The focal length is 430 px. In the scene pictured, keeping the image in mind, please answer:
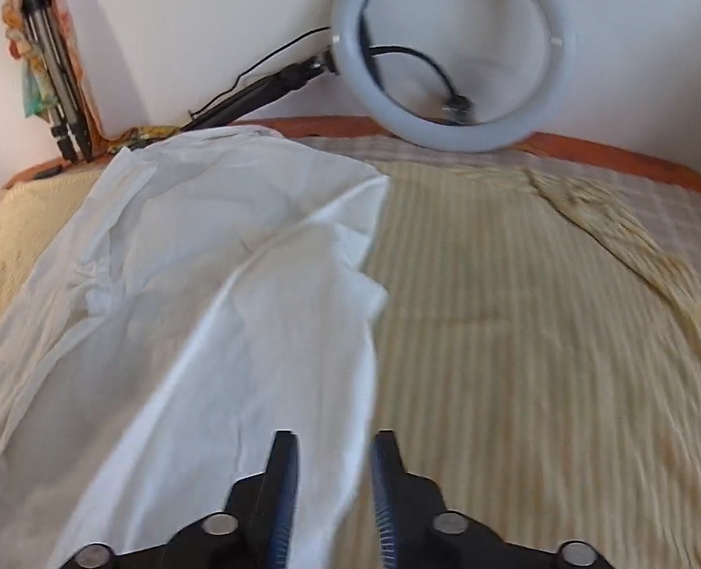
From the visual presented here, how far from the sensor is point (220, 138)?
445 millimetres

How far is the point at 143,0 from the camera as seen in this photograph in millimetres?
399

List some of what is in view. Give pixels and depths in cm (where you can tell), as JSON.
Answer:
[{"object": "folded tripod", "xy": [57, 84], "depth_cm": 43.8}, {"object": "ring light", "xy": [453, 39]}, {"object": "striped bedcover", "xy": [536, 359], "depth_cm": 23.8}, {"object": "white garment", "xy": [178, 359], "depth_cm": 26.2}]

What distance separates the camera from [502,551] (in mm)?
62

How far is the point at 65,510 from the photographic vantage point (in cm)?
19.7

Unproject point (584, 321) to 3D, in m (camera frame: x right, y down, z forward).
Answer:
(0.159, 0.021, 0.256)

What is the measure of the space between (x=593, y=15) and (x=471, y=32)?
14.1 cm

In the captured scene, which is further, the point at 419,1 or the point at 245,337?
the point at 419,1

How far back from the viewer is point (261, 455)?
218mm

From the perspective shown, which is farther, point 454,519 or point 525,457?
point 525,457

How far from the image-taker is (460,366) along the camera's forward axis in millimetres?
242

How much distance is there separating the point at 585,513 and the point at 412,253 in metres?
0.212

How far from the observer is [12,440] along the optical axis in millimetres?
224

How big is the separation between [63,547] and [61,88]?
0.564 metres

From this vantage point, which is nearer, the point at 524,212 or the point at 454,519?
the point at 454,519

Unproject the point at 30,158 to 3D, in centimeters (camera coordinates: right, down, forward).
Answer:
(-58.3, -25.5, 59.4)

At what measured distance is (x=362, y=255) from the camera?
1.020ft

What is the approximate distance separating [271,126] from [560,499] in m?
0.483
